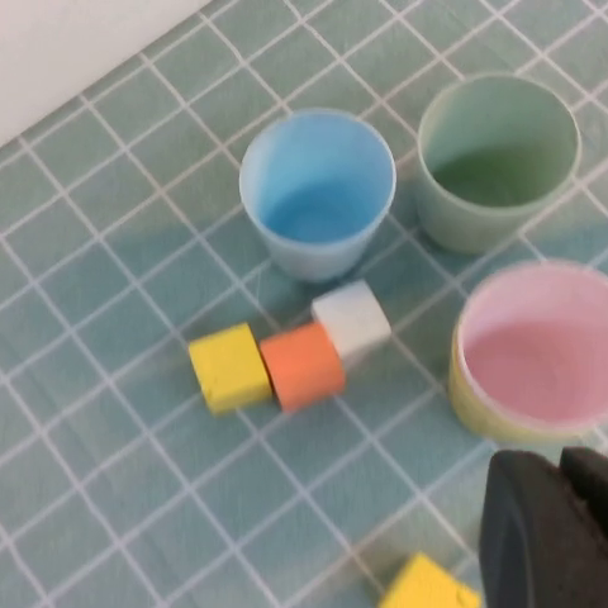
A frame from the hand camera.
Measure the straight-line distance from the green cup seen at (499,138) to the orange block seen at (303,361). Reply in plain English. The orange block seen at (303,361) lies at a distance from the green cup seen at (499,138) of about 17.2 cm.
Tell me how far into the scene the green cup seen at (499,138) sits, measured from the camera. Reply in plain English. The z-distance from the camera to the green cup seen at (499,138) is 43.8 cm.
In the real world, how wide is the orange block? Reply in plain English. The true width of the orange block is 3.8 cm.
